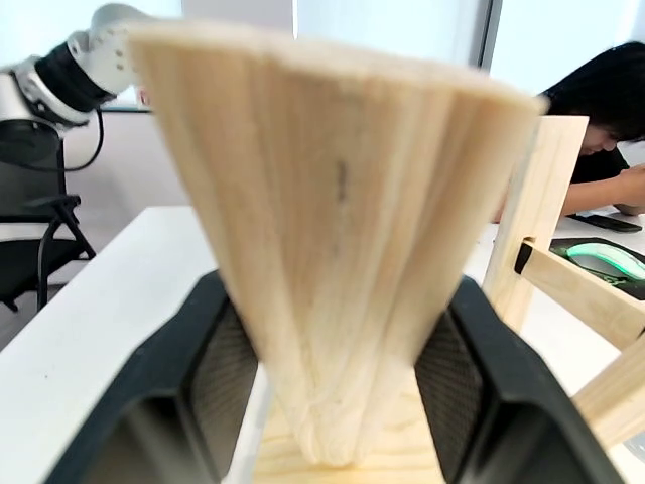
What's the depth to point x=343, y=350?
A: 3 centimetres
B: 7 centimetres
C: 2 centimetres
D: 4 centimetres
Answer: B
does point x=299, y=395 exceed 20 centimetres in distance from the camera
A: Yes
B: No
Answer: B
Check if point x=26, y=79 is closer to camera than point x=366, y=329.
A: No
B: Yes
Answer: A
Of point x=17, y=117 and point x=92, y=27, which has the smaller depth?
A: point x=92, y=27
B: point x=17, y=117
Answer: A
What's the depth to point x=515, y=150?
A: 5 centimetres
B: 3 centimetres
Answer: A
How long would a straight line from point x=515, y=150 to point x=26, y=79 be?
A: 45 centimetres
B: 32 centimetres
Answer: A
How far does point x=17, y=117 sit from point x=343, y=350?
A: 45 centimetres
B: 25 centimetres
Answer: A
What's the straight distance from point x=366, y=329 over to point x=92, y=27?
A: 36 centimetres
B: 164 centimetres
C: 77 centimetres
Answer: A
